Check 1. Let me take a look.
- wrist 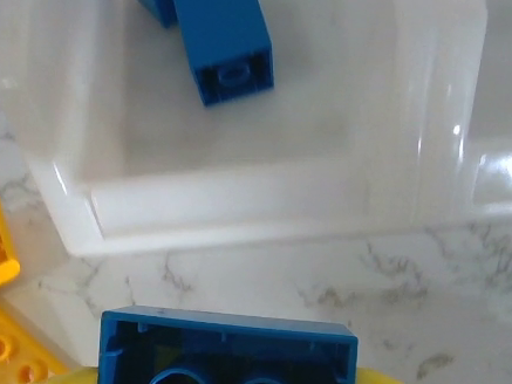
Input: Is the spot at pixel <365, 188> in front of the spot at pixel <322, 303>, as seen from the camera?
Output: Yes.
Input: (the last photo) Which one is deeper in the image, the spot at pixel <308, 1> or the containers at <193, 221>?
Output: The spot at pixel <308, 1>.
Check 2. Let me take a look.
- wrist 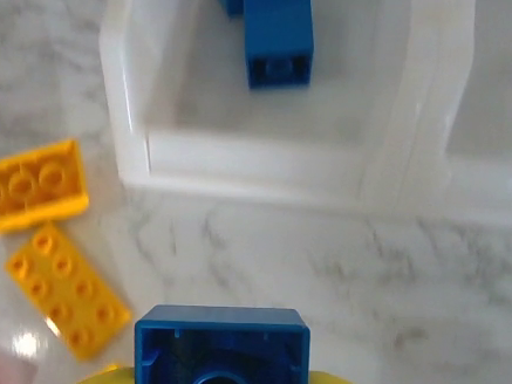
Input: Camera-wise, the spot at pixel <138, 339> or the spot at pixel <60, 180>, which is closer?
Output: The spot at pixel <138, 339>.
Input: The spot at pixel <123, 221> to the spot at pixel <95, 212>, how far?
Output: 1.6 cm.
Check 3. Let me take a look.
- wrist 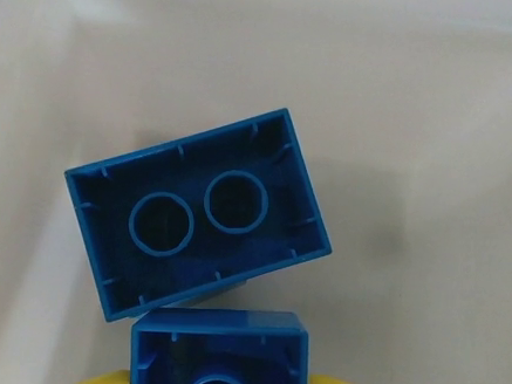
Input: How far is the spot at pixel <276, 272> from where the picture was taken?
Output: 15.4 cm.
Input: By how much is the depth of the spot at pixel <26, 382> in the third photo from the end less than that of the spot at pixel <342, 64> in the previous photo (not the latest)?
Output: 8.5 cm.
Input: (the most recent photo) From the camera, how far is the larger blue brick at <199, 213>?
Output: 9.7 cm.
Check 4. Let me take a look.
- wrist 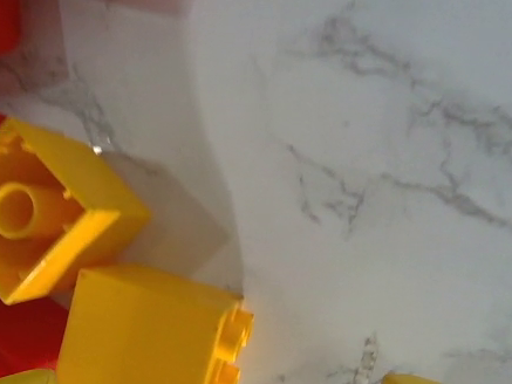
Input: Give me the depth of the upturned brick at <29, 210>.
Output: 10.8 cm.
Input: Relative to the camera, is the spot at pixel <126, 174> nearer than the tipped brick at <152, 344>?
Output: No.
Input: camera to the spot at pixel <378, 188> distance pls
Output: 13.3 cm.
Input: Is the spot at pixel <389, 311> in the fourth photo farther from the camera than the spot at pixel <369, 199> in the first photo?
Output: No.
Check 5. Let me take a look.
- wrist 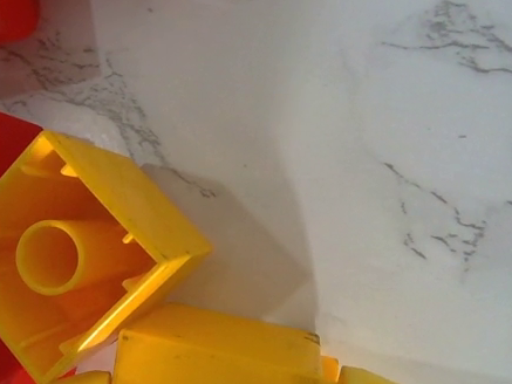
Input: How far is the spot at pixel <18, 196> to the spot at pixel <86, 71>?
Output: 5.3 cm.
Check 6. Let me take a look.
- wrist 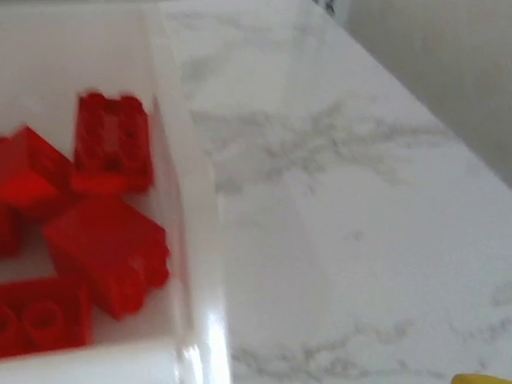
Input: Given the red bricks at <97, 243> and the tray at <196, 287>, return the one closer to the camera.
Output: The tray.
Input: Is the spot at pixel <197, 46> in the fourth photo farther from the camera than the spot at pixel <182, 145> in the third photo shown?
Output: Yes.
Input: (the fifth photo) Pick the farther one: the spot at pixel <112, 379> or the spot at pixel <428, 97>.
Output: The spot at pixel <428, 97>.
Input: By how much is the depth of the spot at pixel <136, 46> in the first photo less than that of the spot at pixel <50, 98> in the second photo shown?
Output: 3.8 cm.
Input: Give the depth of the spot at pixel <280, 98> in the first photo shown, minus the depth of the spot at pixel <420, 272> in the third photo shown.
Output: 4.8 cm.
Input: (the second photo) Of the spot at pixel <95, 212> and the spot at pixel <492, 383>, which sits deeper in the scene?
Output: The spot at pixel <95, 212>.
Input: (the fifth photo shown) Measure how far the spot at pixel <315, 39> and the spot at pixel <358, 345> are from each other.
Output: 7.4 cm.
